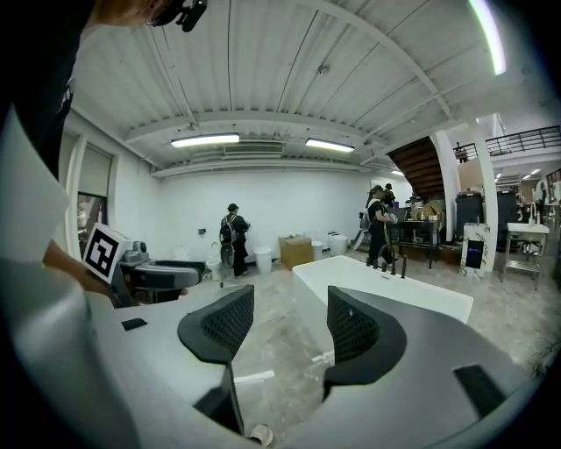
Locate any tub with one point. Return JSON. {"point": [387, 285]}
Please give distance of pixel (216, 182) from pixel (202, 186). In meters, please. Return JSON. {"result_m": 0.38}
